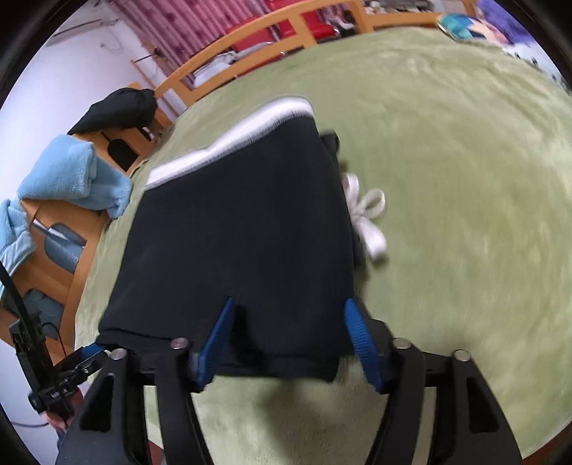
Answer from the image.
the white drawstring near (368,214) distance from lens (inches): 7.1
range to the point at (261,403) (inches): 5.5
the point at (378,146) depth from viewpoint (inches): 9.0
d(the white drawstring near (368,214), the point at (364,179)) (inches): 2.1
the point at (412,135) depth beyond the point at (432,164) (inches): 1.2
